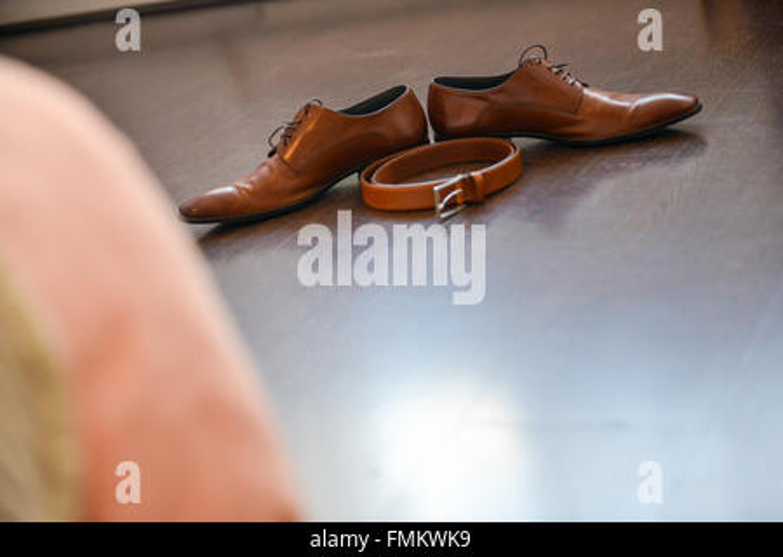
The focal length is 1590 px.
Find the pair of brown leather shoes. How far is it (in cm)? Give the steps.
Position in the image: (451, 119)
Edges: (180, 208), (691, 98)
Size in pixels = √((691 − 180)² + (208 − 98)²) = 523 px
True size ≈ 56.6 cm
Distance from the camera = focal length × true size ÷ size in pixels = 1590 × 56.6 ÷ 523 = 172.1 cm
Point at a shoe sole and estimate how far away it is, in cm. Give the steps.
Position in the image: (588, 141)
Edges: (439, 141), (700, 110)
Size in pixels = √((700 − 439)² + (141 − 110)²) = 263 px
True size ≈ 28.1 cm
Distance from the camera = focal length × true size ÷ size in pixels = 1590 × 28.1 ÷ 263 = 169.9 cm
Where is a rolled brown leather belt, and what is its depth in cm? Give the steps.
Position in the image: (441, 190)
Edges: (362, 190), (521, 161)
Size in pixels = √((521 − 362)² + (190 − 161)²) = 162 px
True size ≈ 16.8 cm
Distance from the camera = focal length × true size ÷ size in pixels = 1590 × 16.8 ÷ 162 = 164.9 cm
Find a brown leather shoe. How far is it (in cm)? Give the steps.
Position in the image: (547, 105)
Edges: (428, 101), (696, 112)
Size in pixels = √((696 − 428)² + (112 − 101)²) = 268 px
True size ≈ 29.1 cm
Distance from the camera = focal length × true size ÷ size in pixels = 1590 × 29.1 ÷ 268 = 172.6 cm
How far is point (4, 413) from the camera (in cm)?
76.2
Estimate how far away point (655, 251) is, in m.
1.436
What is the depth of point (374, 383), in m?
1.318
